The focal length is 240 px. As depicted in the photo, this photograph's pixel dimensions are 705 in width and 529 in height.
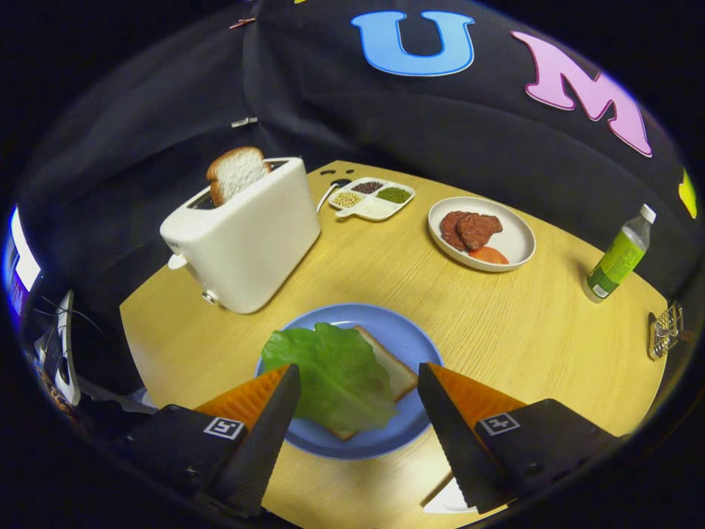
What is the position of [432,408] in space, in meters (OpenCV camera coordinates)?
(0.044, 0.091, 0.105)

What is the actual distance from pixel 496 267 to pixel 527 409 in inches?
11.81

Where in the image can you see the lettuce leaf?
(333, 375)

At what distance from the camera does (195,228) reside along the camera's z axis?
0.698 feet

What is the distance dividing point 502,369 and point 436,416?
7.10 inches

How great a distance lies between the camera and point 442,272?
34.3cm

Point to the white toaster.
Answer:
[244, 239]

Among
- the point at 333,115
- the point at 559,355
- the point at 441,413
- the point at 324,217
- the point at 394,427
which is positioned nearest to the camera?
the point at 441,413

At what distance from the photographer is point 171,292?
0.371 metres

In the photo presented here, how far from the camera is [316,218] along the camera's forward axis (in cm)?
39.1

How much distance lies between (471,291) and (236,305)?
32.4cm

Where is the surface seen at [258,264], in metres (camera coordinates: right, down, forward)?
(-0.120, -0.001, 0.293)

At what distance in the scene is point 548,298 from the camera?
0.906ft

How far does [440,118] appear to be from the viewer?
45.6 centimetres

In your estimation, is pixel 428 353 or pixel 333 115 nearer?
pixel 428 353

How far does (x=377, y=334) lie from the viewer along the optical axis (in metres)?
0.263

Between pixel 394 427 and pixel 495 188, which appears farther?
pixel 495 188

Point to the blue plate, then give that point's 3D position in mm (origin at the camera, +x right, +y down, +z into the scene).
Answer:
(398, 330), at (51, 85, 256)

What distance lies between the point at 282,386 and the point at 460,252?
0.349 meters

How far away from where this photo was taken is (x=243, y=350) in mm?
271

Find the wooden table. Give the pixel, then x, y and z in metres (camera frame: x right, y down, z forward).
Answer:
(530, 330), at (0.236, 0.099, 0.244)

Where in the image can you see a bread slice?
[236,173]
